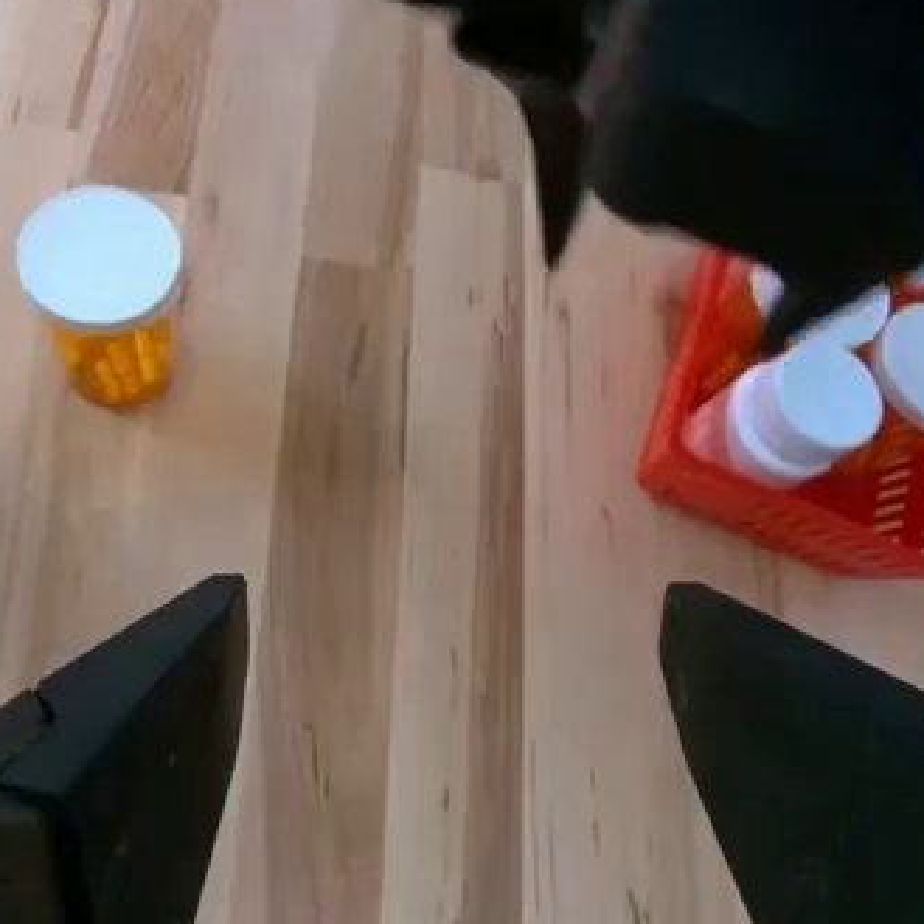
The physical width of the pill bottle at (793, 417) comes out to 5 centimetres.
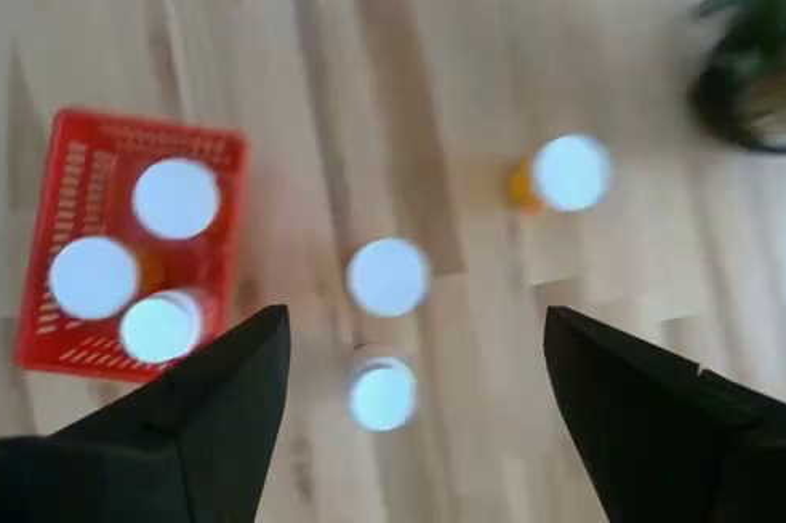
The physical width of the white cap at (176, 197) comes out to 5 centimetres.
